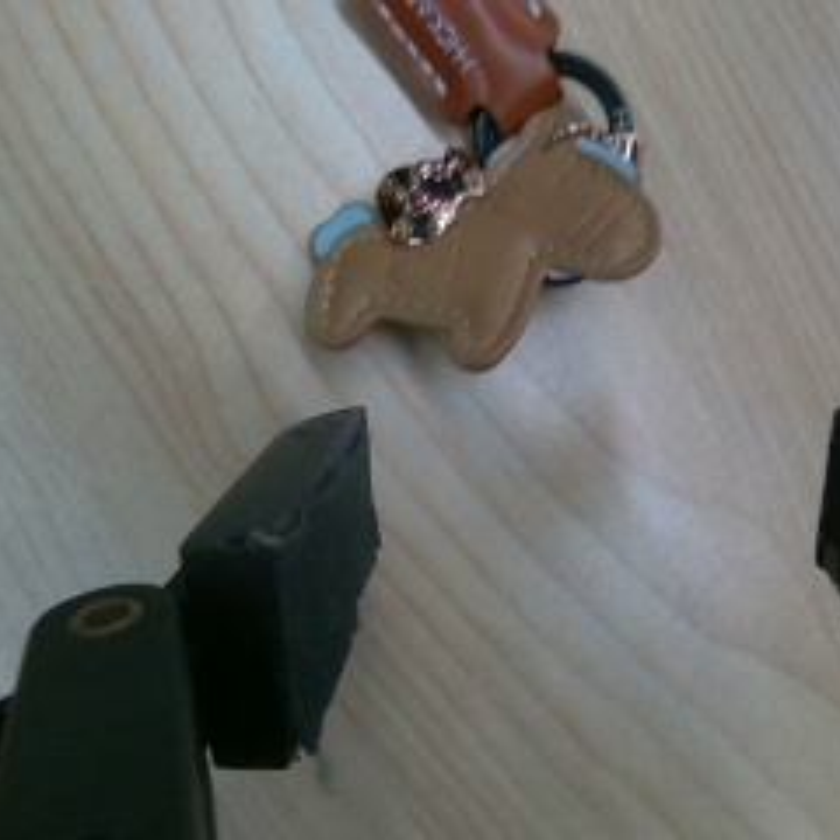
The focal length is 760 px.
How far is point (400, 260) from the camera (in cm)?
12.2
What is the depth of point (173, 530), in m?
0.125
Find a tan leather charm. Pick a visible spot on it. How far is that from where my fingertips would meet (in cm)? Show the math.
Where the fingertips would meet: at (597, 464), depth ≈ 11.2 cm
Tan leather charm: at (561, 218), depth ≈ 12.0 cm
Forward = object depth − fingertip depth = 12.0 − 11.2 = 0.8 cm
Right of the fingertips ≈ -0.5 cm
Down from the fingertips ≈ -3.8 cm
Total distance = √(forward² + right² + down²) = √(0.8² + (-0.5)² + (-3.8)²) = 3.9 cm
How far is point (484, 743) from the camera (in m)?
0.139
